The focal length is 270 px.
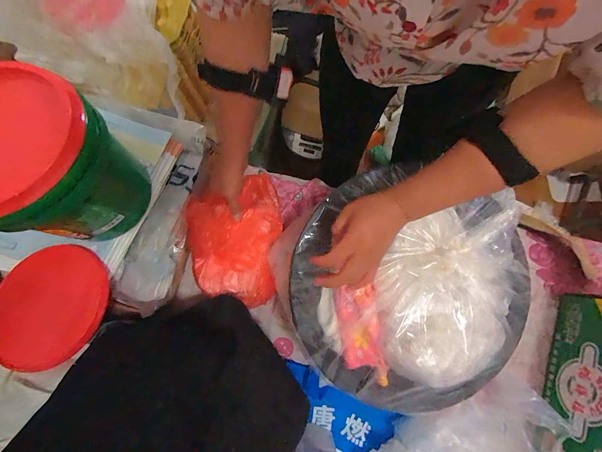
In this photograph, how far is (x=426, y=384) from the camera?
408 millimetres

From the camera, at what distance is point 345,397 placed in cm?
56.2

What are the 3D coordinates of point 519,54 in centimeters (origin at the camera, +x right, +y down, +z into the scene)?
(16.4, -12.8, 20.5)

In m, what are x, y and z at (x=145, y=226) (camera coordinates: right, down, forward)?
(-0.278, 0.000, 0.491)

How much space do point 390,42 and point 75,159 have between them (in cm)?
35.1

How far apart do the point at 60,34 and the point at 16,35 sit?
7.8 centimetres

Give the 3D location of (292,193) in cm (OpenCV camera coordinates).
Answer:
(-1.9, -7.5, 64.3)

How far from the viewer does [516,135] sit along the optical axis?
261 mm

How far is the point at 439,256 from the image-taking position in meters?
0.397

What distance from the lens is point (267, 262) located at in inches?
21.38

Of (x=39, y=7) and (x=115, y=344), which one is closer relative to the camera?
(x=115, y=344)

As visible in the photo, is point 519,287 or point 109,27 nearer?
point 519,287

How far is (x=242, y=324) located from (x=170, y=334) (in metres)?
0.121

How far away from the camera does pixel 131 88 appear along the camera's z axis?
55.7cm

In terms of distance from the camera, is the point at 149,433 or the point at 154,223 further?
the point at 154,223

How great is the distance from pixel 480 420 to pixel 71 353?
789 millimetres

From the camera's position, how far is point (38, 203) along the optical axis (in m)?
0.291

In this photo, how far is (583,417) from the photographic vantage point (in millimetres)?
468

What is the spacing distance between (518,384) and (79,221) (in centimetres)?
80.6

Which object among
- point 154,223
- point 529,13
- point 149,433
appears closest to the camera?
point 529,13

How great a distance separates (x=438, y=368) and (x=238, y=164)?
1.427 feet

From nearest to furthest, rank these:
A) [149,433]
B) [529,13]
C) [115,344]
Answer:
[529,13] < [149,433] < [115,344]

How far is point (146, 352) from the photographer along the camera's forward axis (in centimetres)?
44.3
